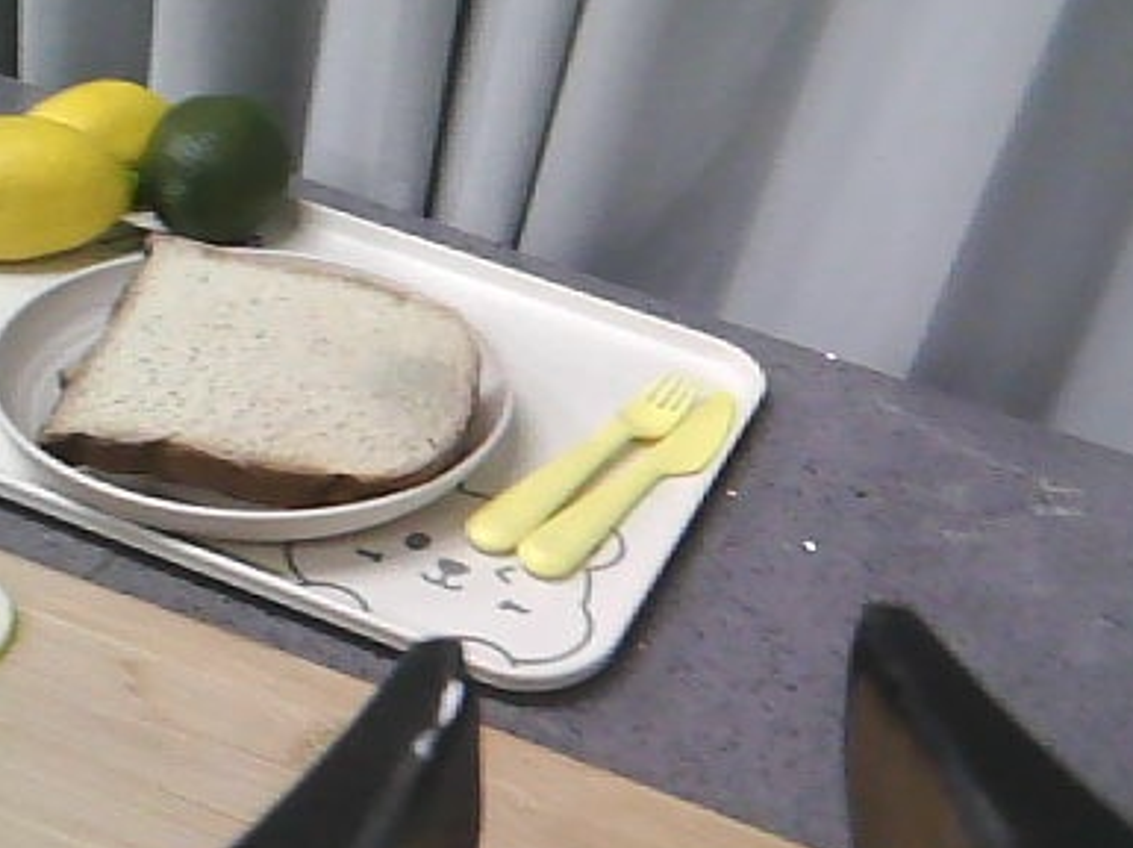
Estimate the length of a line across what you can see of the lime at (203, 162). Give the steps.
Real span ≈ 6.2 cm
Opposite edges: (150, 145), (284, 189)
Span in pixels = √((284 - 150)² + (189 - 145)²) = 141 px
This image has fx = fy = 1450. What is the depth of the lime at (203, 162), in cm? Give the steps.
Depth = focal length · real span / span in pixels = 1450 · 6.2 / 141 = 63.8 cm
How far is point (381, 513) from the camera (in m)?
0.510
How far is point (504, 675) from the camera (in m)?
0.466
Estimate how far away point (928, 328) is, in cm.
73.3
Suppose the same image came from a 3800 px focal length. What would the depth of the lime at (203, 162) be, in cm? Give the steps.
Depth = focal length · real span / span in pixels = 3800 · 6.2 / 141 = 167.1 cm
